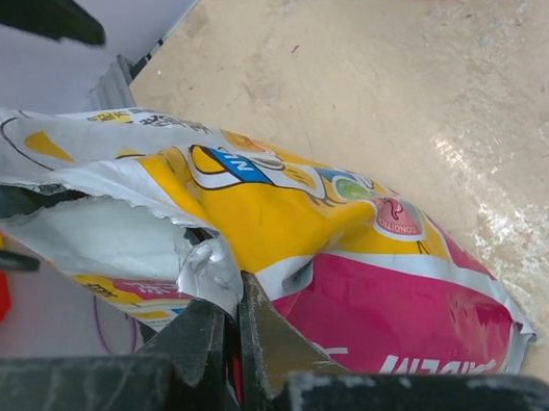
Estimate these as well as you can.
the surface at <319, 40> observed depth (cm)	49.6
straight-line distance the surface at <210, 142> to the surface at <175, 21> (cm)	58.6
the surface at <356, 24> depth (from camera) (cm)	47.3
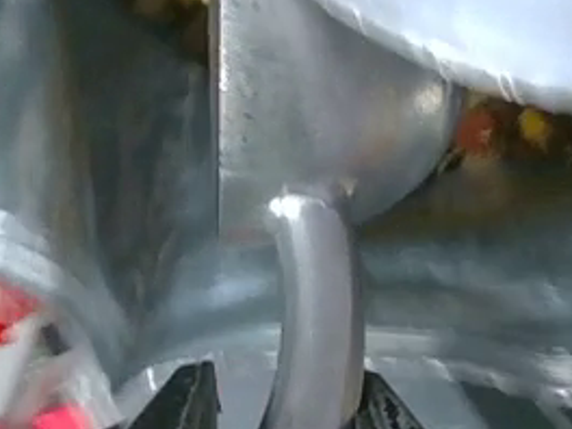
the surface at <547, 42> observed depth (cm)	12.8
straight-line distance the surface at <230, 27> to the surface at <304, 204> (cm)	2.8
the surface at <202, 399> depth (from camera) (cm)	12.5
